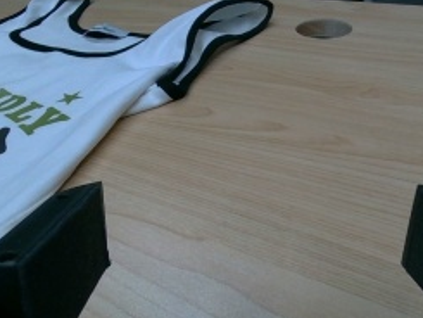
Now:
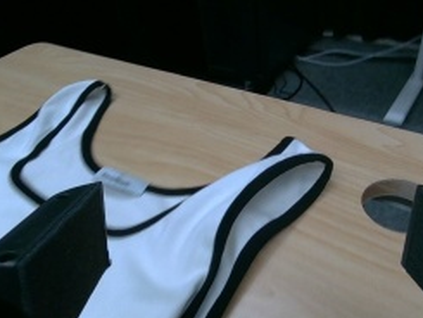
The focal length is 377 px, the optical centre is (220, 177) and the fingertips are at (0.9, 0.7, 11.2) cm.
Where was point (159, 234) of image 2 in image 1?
[143, 47]
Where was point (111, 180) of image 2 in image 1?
[99, 29]
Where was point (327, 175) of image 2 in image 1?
[269, 16]
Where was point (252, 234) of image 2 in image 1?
[213, 38]
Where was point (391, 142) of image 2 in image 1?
[316, 5]
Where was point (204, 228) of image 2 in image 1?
[177, 38]
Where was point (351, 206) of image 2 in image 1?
[288, 32]
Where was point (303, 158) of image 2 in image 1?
out of view
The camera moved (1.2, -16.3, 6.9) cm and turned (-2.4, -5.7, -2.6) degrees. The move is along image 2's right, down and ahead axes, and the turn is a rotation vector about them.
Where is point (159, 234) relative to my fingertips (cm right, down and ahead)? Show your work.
Match in image 1: (143, 47)
Lens distortion: small
Without the rotation = (143, 47) rotated by (2.4, 5.7, 2.6) degrees = (187, 29)
Parallax in y = 29 - 234 = -205 px
Pixels from centre = 29 - 177 = -148 px
Depth = (focal length · move down - pixels from centre · move ahead) / parallax = (377 · (-16.3) - (-148) · 6.9) / (-205) = (-6145.1 - (-1021.2)) / (-205) = -5123.9 / (-205) = 25.0 cm
Right of the camera = (x - centre x) · depth / focal length = (159 - 220) · 25.0 / 377 = -4.0 cm
Down from the camera = (y - centre y) · depth / focal length = (234 - 177) · 25.0 / 377 = 3.8 cm
From the fingertips = (right, down, depth) - fingertips = (-4.0, 3.8, 25.0) - (0.9, 0.7, 11.2) = (-4.9, 3.1, 13.8) cm
Between the fingers? no
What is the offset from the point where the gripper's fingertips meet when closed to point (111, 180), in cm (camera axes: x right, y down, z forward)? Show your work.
Match in image 1: (99, 29)
Lens distortion: small
Without the rotation = (99, 29) rotated by (2.4, 5.7, 2.6) degrees = (145, 10)
Parallax in y = 10 - 180 = -170 px
Pixels from centre = 10 - 177 = -167 px
Depth = (focal length · move down - pixels from centre · move ahead) / parallax = (377 · (-16.3) - (-167) · 6.9) / (-170) = (-6145.1 - (-1152.3)) / (-170) = -4992.8 / (-170) = 29.4 cm
Right of the camera = (x - centre x) · depth / focal length = (111 - 220) · 29.4 / 377 = -8.5 cm
Down from the camera = (y - centre y) · depth / focal length = (180 - 177) · 29.4 / 377 = 0.2 cm
From the fingertips = (right, down, depth) - fingertips = (-8.5, 0.2, 29.4) - (0.9, 0.7, 11.2) = (-9.4, -0.5, 18.2) cm
Between the fingers? no
